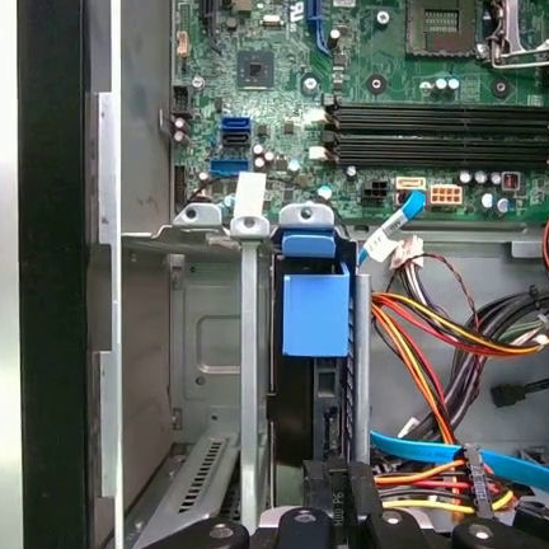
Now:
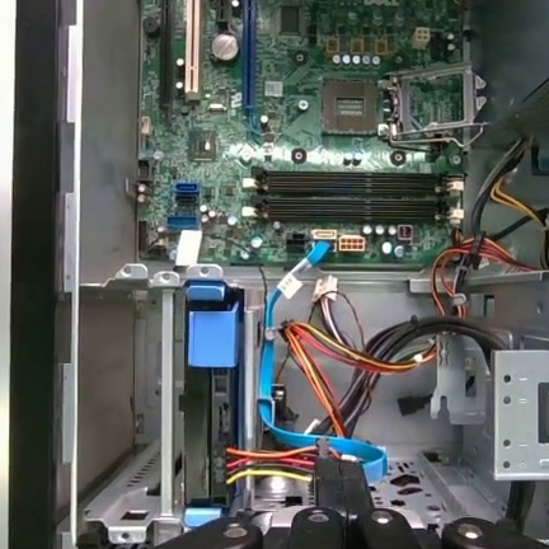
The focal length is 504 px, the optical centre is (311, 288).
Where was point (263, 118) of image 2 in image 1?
[334, 33]
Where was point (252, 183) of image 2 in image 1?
[321, 116]
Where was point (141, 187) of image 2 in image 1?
[179, 122]
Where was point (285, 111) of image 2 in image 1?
[358, 26]
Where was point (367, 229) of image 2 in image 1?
[465, 176]
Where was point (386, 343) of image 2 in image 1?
[496, 320]
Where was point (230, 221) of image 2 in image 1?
[291, 167]
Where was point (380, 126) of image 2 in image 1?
[479, 46]
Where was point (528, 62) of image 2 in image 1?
out of view
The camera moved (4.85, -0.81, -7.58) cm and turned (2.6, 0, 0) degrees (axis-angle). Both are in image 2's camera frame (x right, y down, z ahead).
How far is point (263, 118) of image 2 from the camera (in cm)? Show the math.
Match in image 1: (334, 33)
Lens distortion: small
Corrected for the turn = (334, 33) rotated by (-2.6, 0, 0) degrees = (334, 61)
Parallax in x = 334 - 263 = 71 px
Pixels from centre = 334 - 311 = 23 px
Depth = (focal length · move right - pixels from centre · move ahead) / parallax = (504 · 4.85 - 23 · (-7.58)) / 71 = (2444.4 - (-174.34)) / 71 = 2618.74 / 71 = 36.9 cm
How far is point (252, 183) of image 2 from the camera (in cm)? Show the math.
Match in image 1: (321, 116)
Lens distortion: small
Corrected for the turn = (321, 116) rotated by (-2.6, 0, 0) degrees = (321, 141)
Parallax in x = 321 - 252 = 69 px
Pixels from centre = 321 - 311 = 10 px
Depth = (focal length · move right - pixels from centre · move ahead) / parallax = (504 · 4.85 - 10 · (-7.58)) / 69 = (2444.4 - (-75.8)) / 69 = 2520.2 / 69 = 36.5 cm
